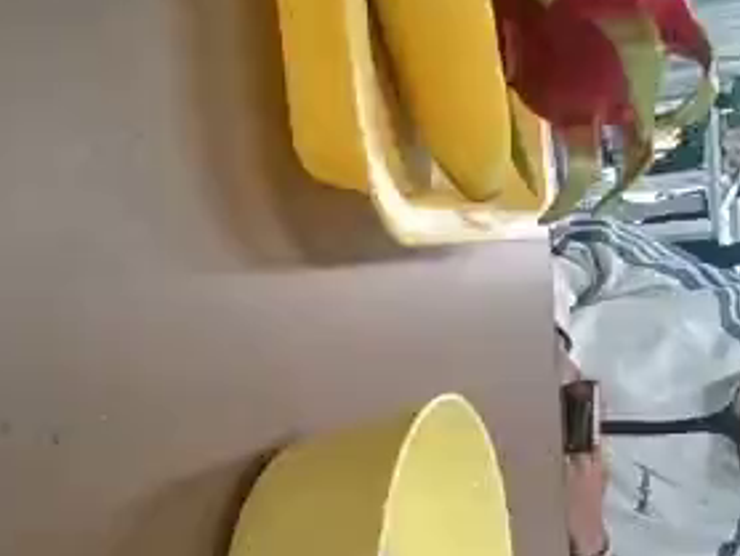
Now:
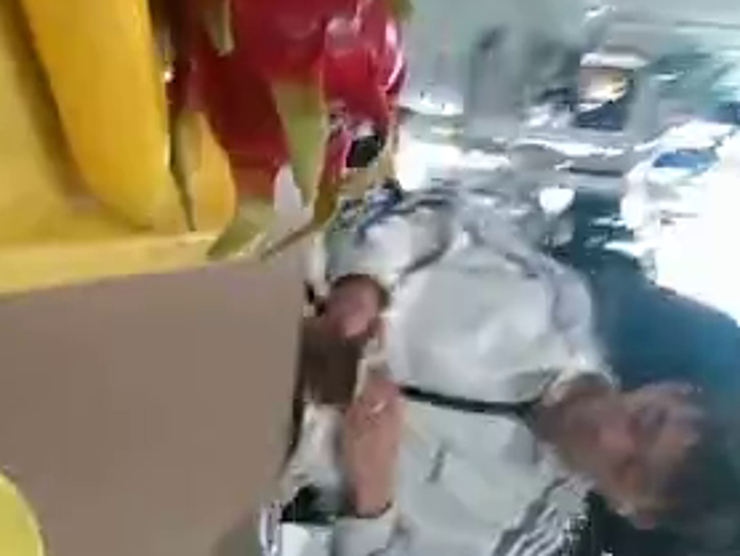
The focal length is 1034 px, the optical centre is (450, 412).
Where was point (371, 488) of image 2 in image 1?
[586, 533]
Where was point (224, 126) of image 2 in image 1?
[538, 91]
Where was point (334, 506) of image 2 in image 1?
hidden
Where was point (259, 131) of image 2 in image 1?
[584, 84]
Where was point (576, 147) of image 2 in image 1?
[655, 195]
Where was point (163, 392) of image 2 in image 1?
[486, 390]
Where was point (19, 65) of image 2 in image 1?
[371, 46]
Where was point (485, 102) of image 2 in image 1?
hidden
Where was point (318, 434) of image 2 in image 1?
hidden
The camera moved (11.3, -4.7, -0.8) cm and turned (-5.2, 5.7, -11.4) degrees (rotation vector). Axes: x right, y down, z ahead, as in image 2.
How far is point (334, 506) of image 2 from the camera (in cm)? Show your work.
Match in image 1: hidden, so can't triangulate
Depth by eye ≈ 131.1 cm
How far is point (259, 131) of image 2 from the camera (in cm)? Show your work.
Match in image 1: (584, 84)
Lens distortion: small
Corrected for the turn = (584, 84) rotated by (5.2, -5.7, 11.4) degrees = (556, 6)
Shift in x = 556 - 259 = 297 px
Pixels from centre = 556 - 450 = 106 px
Depth = (focal length × move right - pixels from centre × move ahead) / shift = (1034 × 11.3 - 106 × (-0.8)) / 297 = (11684.2 - (-84.8)) / 297 = 11769 / 297 = 39.6 cm
